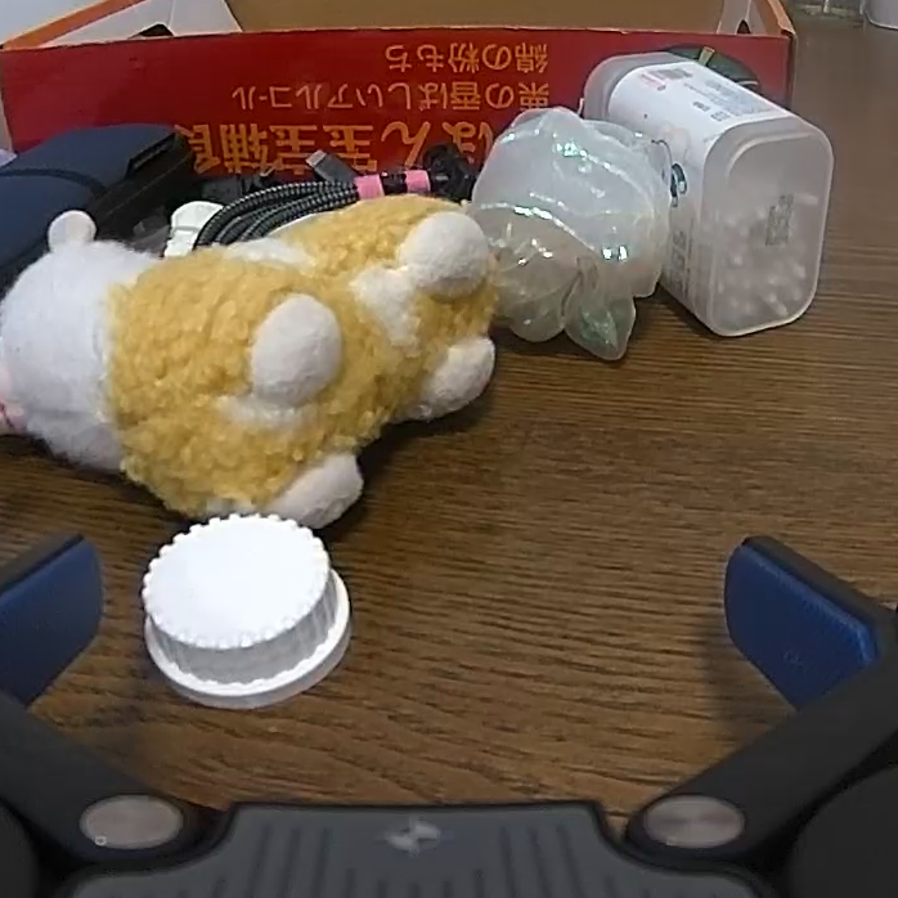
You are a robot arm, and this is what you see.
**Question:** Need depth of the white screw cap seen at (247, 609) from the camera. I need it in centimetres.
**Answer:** 16.8 centimetres, roughly.

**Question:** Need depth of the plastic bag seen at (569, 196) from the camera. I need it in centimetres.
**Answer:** 25.1 centimetres, roughly.

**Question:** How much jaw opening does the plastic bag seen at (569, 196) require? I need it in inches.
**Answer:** Something like 2.1 inches.

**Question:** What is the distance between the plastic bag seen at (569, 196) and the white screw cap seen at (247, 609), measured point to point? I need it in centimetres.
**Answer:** 13.9 centimetres

